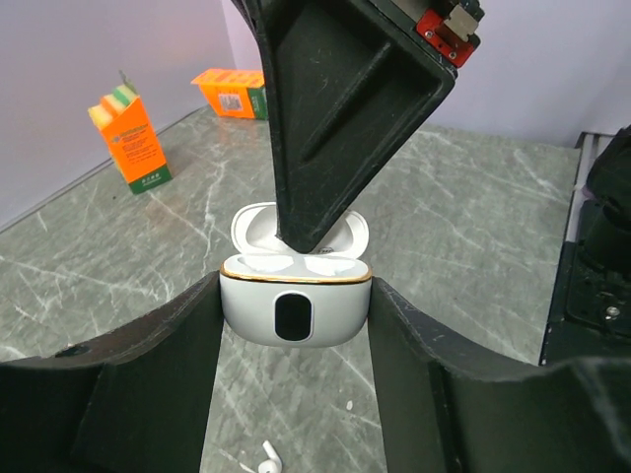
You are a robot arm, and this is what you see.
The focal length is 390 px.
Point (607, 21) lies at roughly 51.0 centimetres from the camera.
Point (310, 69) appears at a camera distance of 12.9 centimetres.
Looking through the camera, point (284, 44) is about 12.7 centimetres away.
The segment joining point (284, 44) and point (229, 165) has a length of 54.0 centimetres.
